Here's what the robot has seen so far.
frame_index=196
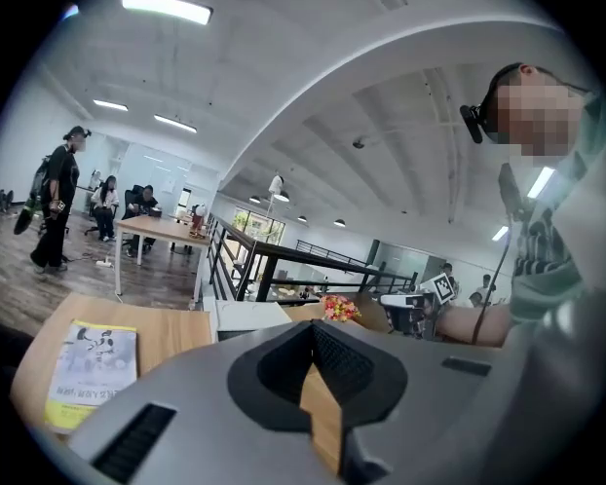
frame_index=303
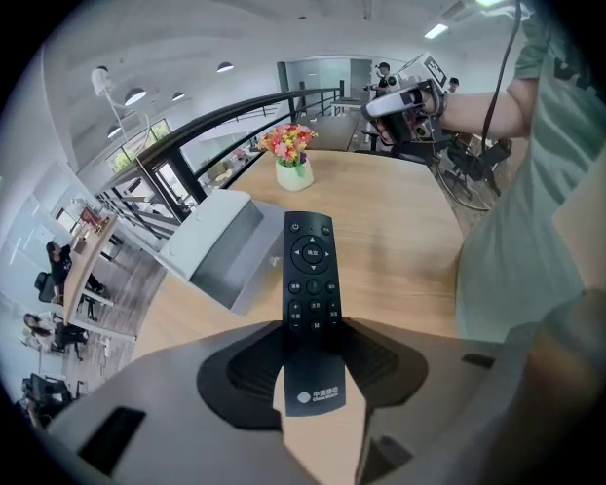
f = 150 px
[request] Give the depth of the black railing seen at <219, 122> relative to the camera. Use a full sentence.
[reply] Along the camera's viewing axis, the black railing seen at <219, 122> is 2.1 feet out.
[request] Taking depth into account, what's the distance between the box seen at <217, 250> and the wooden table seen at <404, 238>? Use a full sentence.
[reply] The segment joining the box seen at <217, 250> and the wooden table seen at <404, 238> has a length of 1.4 feet.
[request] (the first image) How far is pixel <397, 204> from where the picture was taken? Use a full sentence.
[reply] Pixel <397, 204> appears at a camera distance of 17.0 feet.
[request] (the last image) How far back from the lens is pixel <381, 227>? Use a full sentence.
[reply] The z-distance from the camera to pixel <381, 227> is 1.1 feet.
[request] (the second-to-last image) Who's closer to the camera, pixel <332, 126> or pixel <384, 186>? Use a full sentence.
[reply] Of pixel <332, 126> and pixel <384, 186>, nearest the camera position is pixel <332, 126>.
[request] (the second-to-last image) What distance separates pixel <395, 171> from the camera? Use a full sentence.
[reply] From where the picture was taken, pixel <395, 171> is about 11.2 feet away.
